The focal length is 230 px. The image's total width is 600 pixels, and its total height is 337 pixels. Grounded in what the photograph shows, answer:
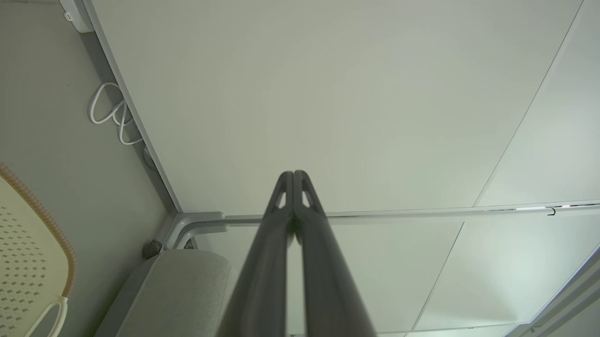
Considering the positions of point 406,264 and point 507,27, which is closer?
point 507,27

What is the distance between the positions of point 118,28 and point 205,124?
307mm

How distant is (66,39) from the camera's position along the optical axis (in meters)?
0.52

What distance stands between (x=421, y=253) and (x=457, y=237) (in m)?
0.17

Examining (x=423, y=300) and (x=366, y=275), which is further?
(x=423, y=300)

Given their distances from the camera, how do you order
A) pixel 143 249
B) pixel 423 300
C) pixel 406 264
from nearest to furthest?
pixel 143 249
pixel 406 264
pixel 423 300

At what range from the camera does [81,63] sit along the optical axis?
1.853ft

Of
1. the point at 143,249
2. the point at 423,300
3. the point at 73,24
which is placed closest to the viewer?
the point at 73,24

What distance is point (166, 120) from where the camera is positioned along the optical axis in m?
0.68

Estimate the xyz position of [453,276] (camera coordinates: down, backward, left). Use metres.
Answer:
(0.587, -1.139, -0.775)

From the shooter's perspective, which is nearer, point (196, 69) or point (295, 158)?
point (196, 69)

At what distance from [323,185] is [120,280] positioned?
27.67 inches

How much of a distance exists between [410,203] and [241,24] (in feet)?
2.74

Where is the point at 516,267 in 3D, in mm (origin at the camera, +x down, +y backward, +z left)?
(533, -1100, -1080)

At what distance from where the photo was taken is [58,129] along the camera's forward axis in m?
0.50

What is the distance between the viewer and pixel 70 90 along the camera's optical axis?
1.753 ft

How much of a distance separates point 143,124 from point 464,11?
921 millimetres

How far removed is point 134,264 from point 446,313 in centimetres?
169.0

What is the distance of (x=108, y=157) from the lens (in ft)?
2.12

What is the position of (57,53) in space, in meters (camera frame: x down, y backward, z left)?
(-0.252, -0.499, 0.569)

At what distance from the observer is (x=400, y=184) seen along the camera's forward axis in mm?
843

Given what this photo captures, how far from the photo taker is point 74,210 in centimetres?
53.3

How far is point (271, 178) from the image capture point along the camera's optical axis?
32.10 inches
